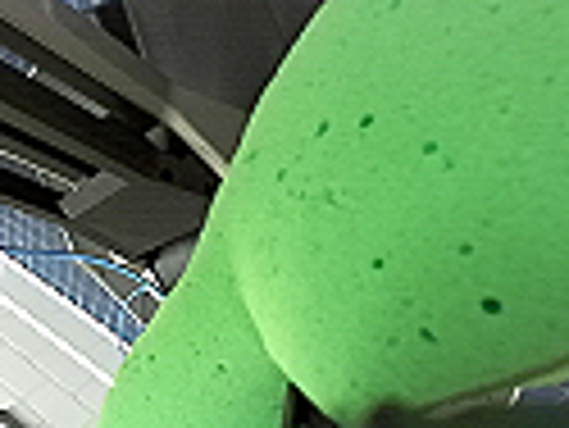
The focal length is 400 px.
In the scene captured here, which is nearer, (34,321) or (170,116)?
(170,116)

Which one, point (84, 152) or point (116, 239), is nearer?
point (84, 152)

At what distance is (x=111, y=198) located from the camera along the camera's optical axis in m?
0.248

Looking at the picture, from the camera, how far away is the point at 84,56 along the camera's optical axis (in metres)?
0.214

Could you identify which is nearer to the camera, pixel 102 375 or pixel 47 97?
pixel 47 97

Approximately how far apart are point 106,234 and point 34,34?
0.144 metres

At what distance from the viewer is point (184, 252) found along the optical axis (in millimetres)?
332

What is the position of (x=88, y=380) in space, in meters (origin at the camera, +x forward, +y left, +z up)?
(0.928, 0.473, -0.402)

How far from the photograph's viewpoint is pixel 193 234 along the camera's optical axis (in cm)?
32.1

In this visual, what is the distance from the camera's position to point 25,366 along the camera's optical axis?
88.7 centimetres

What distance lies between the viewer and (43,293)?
1.080 metres

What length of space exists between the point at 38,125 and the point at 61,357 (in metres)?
0.952

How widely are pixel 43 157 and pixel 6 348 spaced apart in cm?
90.4

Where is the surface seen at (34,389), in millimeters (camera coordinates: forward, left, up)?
(854, 562, -394)

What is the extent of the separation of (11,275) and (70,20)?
1136mm

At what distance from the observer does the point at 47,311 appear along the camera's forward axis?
1.037 m

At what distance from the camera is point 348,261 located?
6.6 centimetres
